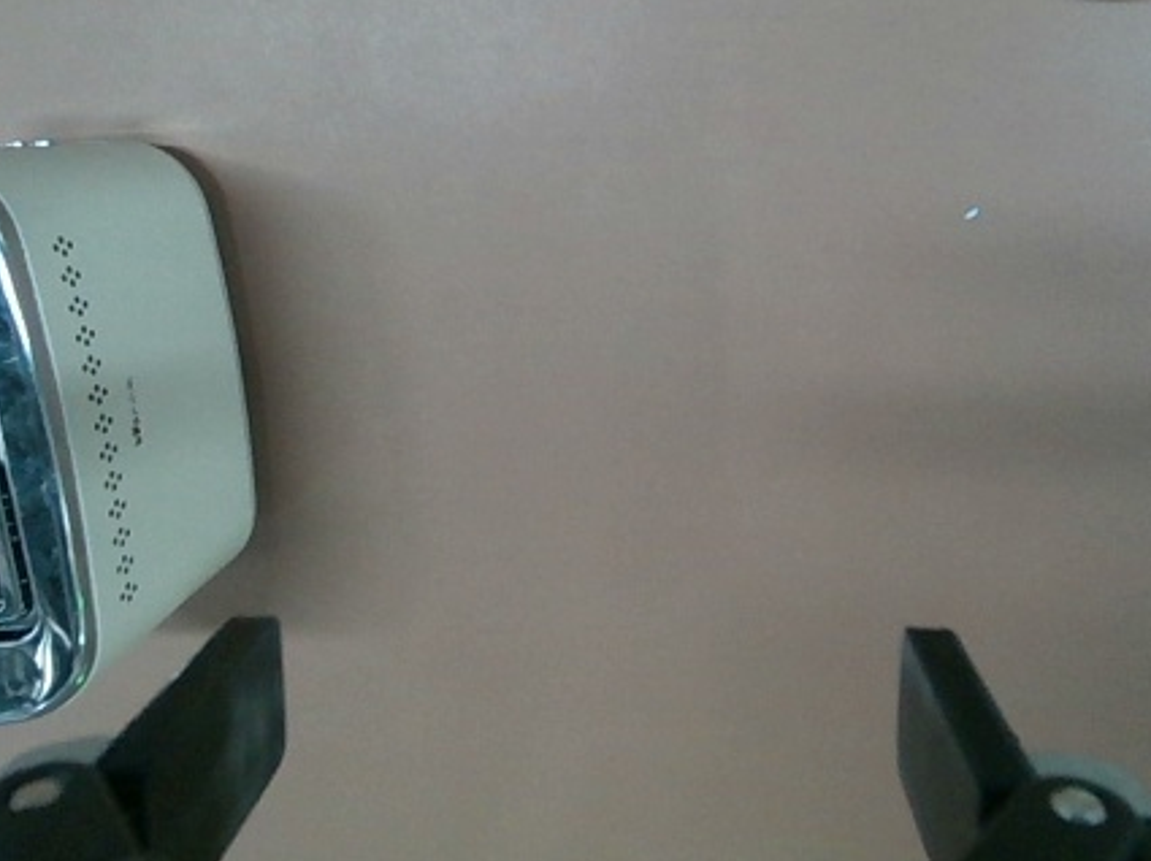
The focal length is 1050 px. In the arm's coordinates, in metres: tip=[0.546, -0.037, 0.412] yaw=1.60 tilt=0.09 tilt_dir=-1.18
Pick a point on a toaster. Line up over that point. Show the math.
Toaster: at (14, 301)
Where the gripper would land: (704, 311)
Error right in the picture ≈ -0.271 m
Error up in the picture ≈ 0.030 m
Picture right, in the arm's axes = (cos(yaw), sin(yaw)) = (cos(1.60), sin(1.60)) = (-0.029, 1.000)
Picture up, in the arm's axes = (-sin(yaw), cos(yaw)) = (-1.000, -0.029)
Move = error right × picture right + error up × picture up = -0.271 × (-0.029, 1.000) + 0.030 × (-1.000, -0.029) = (-0.022, -0.272) m
New position = tip + move = (0.546, -0.037) + (-0.022, -0.272) = (0.524, -0.309) m
Length of the move = √((-0.022)² + (-0.272)²) = 0.273 m
Already lined up (within 0.02 m)? 0.273 ≥ 0.02, so no
